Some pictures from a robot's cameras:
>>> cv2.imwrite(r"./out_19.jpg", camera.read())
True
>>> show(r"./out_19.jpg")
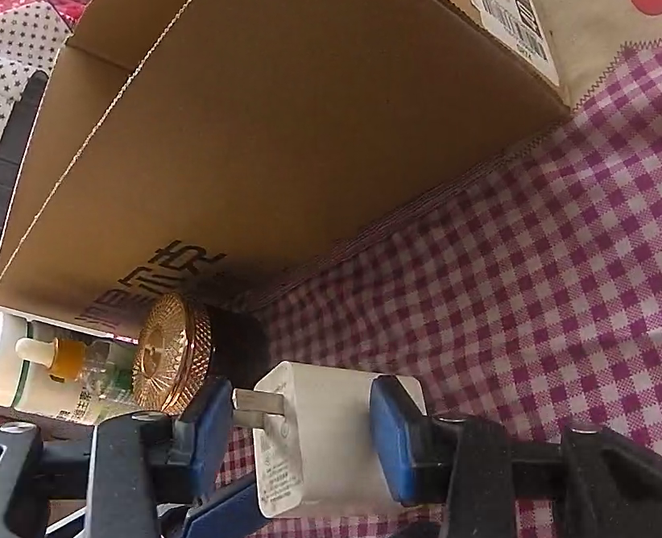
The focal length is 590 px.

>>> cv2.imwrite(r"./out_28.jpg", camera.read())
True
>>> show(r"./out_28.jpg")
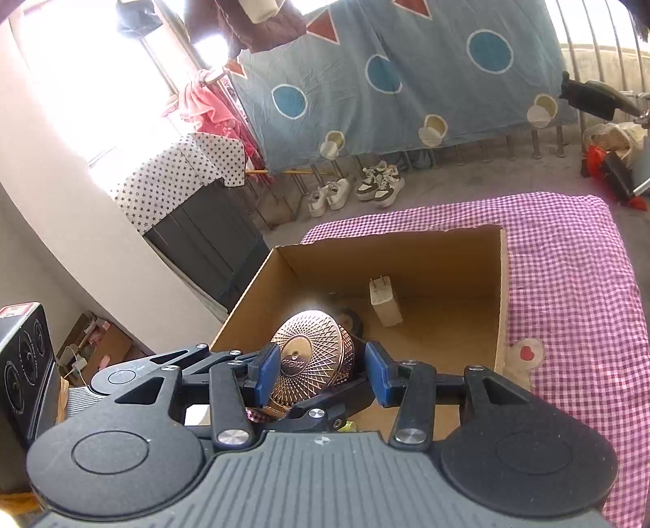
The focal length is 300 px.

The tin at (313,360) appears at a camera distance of 13.7 cm.
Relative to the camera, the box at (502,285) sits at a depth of 20.7 cm.
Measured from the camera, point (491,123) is 110.2 cm away.
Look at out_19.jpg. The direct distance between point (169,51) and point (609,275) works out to 12.7 cm.
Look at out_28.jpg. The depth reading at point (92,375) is 77.6 cm.
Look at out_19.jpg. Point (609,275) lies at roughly 14.6 cm from the camera.
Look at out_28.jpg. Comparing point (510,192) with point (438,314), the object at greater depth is point (510,192).
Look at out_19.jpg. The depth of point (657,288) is 13.4 cm.
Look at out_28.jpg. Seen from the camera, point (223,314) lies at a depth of 120.3 cm.
